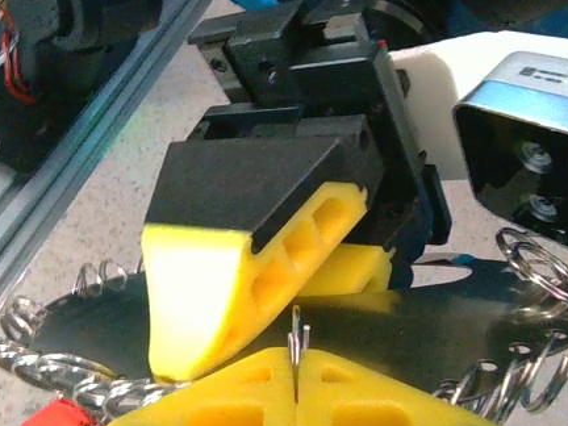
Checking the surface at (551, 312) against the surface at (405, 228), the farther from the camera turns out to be the surface at (405, 228).
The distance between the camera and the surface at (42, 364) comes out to 14 centimetres.
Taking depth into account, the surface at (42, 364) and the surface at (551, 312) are 13 centimetres apart.
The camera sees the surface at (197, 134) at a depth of 16 centimetres.
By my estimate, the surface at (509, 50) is 13 centimetres from the camera.
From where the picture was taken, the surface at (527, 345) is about 11 centimetres away.
